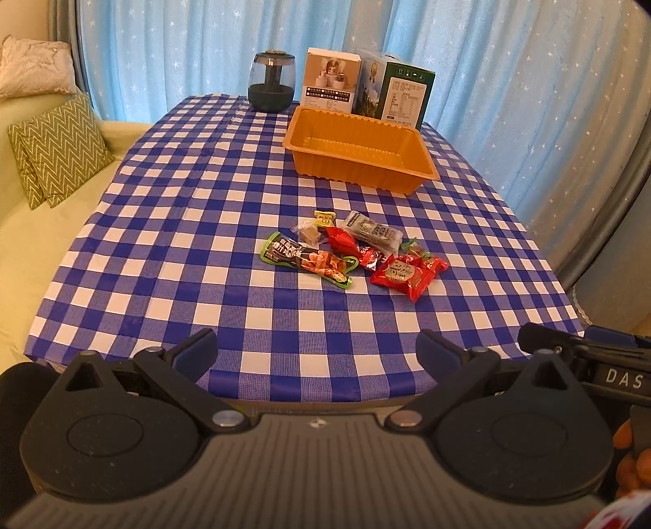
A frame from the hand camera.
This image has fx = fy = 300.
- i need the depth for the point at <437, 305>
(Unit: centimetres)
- roughly 36.7 centimetres
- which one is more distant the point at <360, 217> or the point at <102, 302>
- the point at <360, 217>
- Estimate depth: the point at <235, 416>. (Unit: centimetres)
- roughly 6.1 centimetres
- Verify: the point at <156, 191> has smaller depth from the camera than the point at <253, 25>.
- yes
